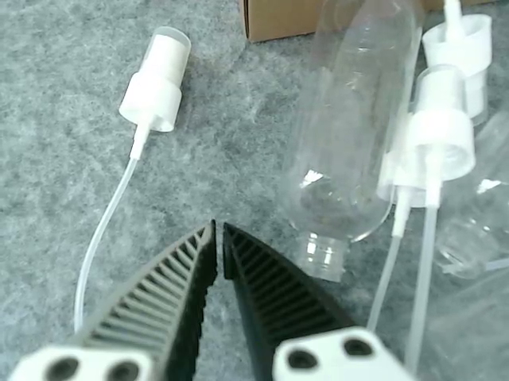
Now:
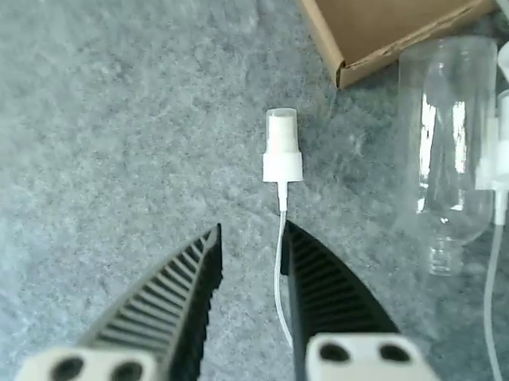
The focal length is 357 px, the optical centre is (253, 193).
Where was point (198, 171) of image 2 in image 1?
[43, 90]
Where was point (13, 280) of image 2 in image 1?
out of view
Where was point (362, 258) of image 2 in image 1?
hidden
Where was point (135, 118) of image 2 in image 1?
out of view
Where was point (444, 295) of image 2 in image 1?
hidden
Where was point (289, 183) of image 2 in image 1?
[155, 133]
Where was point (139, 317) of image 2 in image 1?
on the gripper
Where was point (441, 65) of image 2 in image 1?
[364, 25]
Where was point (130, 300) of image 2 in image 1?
on the gripper
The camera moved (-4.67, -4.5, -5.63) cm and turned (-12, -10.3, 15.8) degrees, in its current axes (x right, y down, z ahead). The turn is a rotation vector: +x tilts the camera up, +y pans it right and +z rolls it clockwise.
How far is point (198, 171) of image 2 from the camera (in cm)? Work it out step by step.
In image 1: (43, 90)
Lens distortion: small
With the camera's turn undone = (43, 90) rotated by (12, 10.3, -15.8) degrees = (82, 71)
Disparity in x = 82 - 198 = -116 px
Pixels from centre = 82 - 253 = -171 px
Depth = (focal length * move right - pixels from centre * move ahead) / disparity = (357 * (-4.67) - (-171) * (-5.63)) / (-116) = (-1667.19 - 962.73) / (-116) = -2629.92 / (-116) = 22.7 cm
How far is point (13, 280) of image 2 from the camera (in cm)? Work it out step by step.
In image 1: out of view, so can't triangulate
Estimated depth: about 26.1 cm
